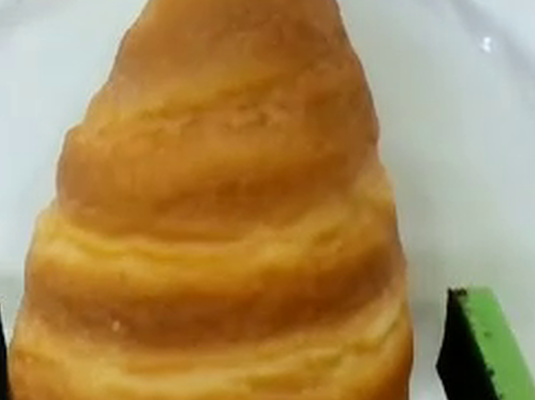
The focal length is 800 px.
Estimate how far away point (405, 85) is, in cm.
13.6
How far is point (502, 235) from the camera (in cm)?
14.2
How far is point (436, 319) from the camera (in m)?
0.149
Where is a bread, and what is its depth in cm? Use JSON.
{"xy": [211, 341], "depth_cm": 10.9}
